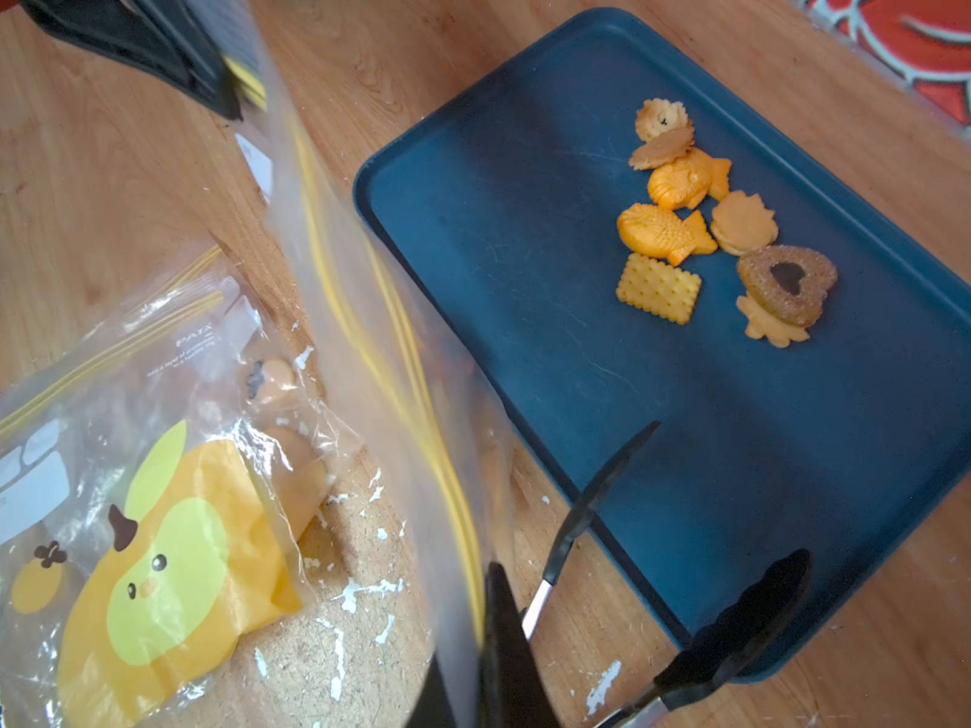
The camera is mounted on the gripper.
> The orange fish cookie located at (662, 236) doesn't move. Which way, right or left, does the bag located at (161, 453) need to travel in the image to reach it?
right
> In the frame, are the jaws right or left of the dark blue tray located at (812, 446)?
left
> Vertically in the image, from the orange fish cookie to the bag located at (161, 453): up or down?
down
